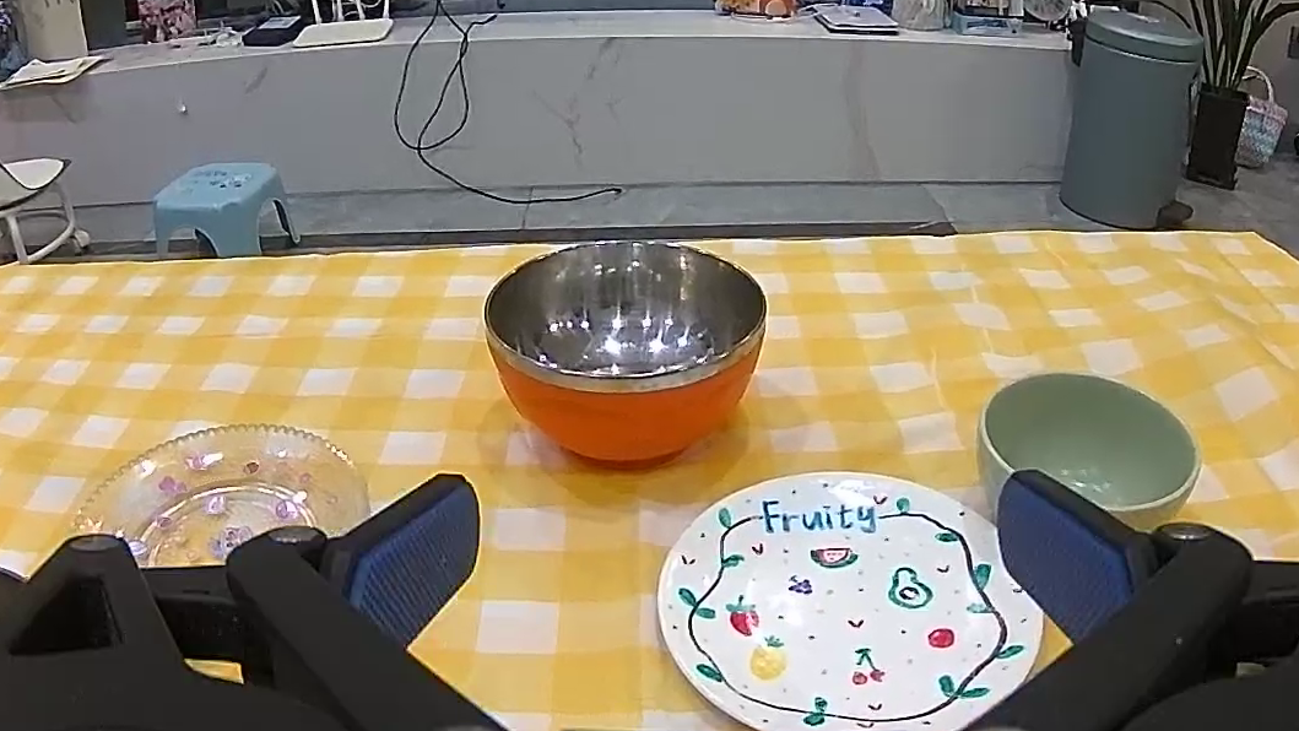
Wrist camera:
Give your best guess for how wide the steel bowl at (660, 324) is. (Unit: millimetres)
About 114mm.
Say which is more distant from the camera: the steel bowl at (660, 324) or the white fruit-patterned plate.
The steel bowl is further.
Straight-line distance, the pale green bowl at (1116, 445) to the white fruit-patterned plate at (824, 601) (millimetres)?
Estimated: 157mm.
